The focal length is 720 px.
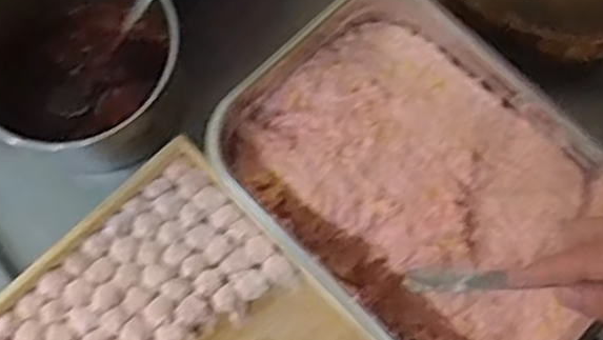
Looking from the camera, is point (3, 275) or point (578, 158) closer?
point (578, 158)

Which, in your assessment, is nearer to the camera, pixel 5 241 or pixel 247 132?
pixel 247 132

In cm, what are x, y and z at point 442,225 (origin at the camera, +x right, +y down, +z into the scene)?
(12.0, 4.8, 60.7)

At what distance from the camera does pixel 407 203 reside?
621 millimetres

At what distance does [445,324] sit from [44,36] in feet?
1.53

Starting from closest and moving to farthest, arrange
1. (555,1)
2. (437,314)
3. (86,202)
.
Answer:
(437,314)
(555,1)
(86,202)

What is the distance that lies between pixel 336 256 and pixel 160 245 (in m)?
0.16

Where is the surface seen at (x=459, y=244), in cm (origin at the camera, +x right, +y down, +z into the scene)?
(13.4, 6.3, 60.4)

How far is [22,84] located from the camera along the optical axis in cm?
69.4

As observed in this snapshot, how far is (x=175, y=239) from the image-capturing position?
66.3 cm

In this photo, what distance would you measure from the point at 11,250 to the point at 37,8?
23.5cm

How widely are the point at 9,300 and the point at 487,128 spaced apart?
44.9cm

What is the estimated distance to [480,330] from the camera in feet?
1.98

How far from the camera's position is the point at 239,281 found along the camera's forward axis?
646mm

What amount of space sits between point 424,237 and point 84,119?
34.5 cm

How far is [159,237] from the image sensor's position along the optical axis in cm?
66.2

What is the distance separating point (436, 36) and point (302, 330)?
0.30 metres

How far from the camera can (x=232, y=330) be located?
0.66 m

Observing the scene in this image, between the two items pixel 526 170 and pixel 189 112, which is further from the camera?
pixel 189 112

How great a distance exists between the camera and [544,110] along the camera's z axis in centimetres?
61.4

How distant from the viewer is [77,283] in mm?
654

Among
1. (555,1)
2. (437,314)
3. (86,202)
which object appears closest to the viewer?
(437,314)

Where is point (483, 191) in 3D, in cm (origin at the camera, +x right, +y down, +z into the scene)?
(15.9, 1.8, 61.8)
